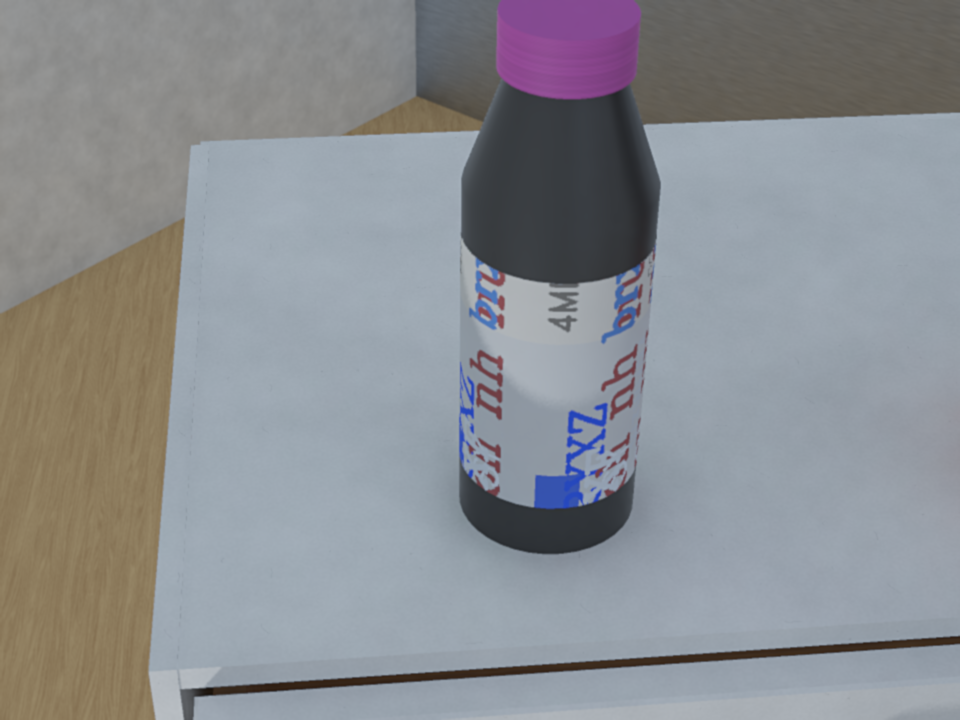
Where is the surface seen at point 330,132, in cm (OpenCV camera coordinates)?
(-35.5, -54.0, 386.9)

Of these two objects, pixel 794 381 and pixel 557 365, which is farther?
pixel 794 381

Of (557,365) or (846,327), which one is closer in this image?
(557,365)

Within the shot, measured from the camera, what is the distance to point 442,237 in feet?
1.709

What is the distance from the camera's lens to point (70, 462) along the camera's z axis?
289.2cm

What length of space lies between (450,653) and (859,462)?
0.420ft

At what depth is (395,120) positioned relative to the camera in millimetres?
3971

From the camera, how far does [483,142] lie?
13.94 inches

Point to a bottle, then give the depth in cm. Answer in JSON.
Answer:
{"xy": [556, 280], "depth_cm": 35.4}

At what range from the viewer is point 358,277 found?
1.644ft

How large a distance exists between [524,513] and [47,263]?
3066mm

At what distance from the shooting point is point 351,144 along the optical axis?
1.873 ft

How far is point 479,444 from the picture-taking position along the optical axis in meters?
0.391

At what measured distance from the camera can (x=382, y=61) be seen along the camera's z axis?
12.864ft

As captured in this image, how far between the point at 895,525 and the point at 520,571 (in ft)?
0.317

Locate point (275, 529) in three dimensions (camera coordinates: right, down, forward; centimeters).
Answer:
(-5.1, 4.2, 40.7)

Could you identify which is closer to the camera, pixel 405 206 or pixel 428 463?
pixel 428 463

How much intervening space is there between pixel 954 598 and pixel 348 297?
7.84 inches
